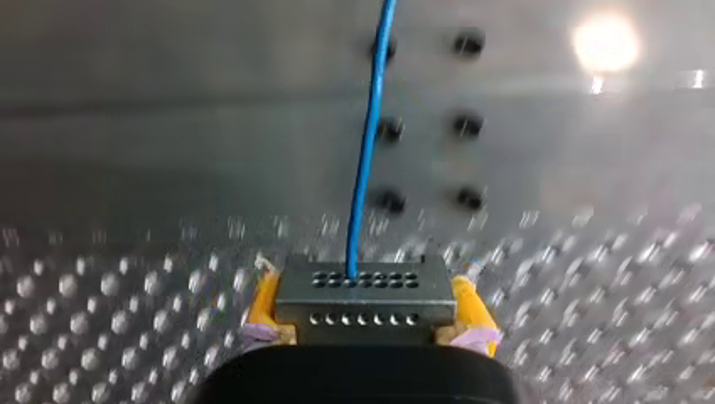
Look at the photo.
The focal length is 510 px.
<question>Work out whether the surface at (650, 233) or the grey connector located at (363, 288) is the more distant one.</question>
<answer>surface at (650, 233)</answer>
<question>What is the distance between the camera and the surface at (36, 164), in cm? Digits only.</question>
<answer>20.8</answer>
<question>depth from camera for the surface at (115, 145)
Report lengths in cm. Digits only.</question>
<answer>20.3</answer>
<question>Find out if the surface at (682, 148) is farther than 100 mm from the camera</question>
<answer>Yep</answer>
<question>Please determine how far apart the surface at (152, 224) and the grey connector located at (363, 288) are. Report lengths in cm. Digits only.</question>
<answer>12.7</answer>
